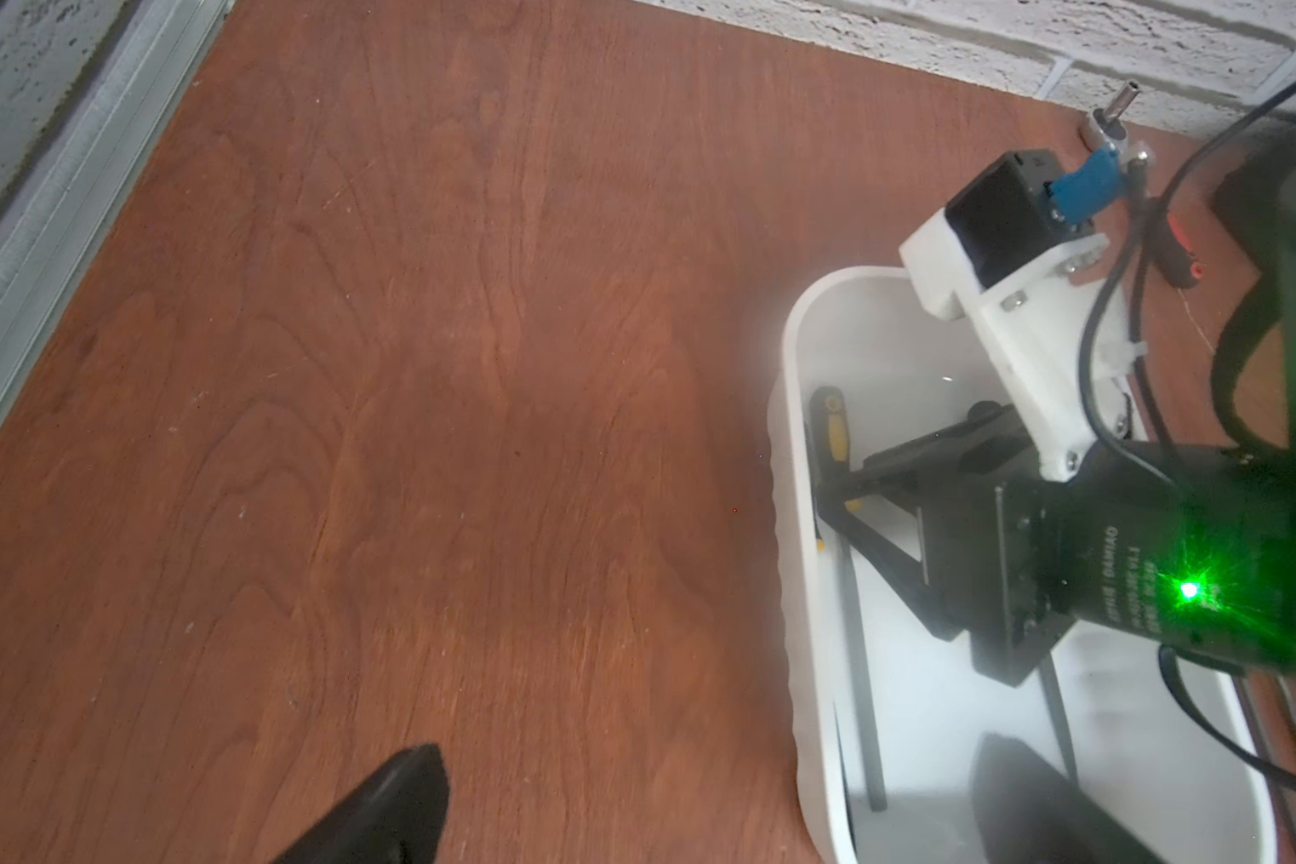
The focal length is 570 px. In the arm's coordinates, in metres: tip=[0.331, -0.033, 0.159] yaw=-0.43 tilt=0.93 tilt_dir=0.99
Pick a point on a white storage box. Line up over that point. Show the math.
White storage box: at (939, 861)
Going straight down, the gripper lands at: (648, 732)
Offset right in the picture ≈ 0.120 m
Offset up in the picture ≈ -0.045 m
Picture right, in the arm's axes = (cos(yaw), sin(yaw)) = (cos(-0.43), sin(-0.43)) = (0.909, -0.417)
Picture up, in the arm's axes = (-sin(yaw), cos(yaw)) = (0.417, 0.909)
Move = offset right * picture right + offset up * picture up = 0.120 * (0.909, -0.417) + (-0.045) * (0.417, 0.909) = (0.090, -0.091) m
Target = tip + move = (0.331, -0.033) + (0.090, -0.091) = (0.421, -0.124) m
Distance to move = sqrt(0.090^2 + (-0.091)^2) = 0.128 m
Already lined up (within 0.02 m)? 0.128 >= 0.02, so no
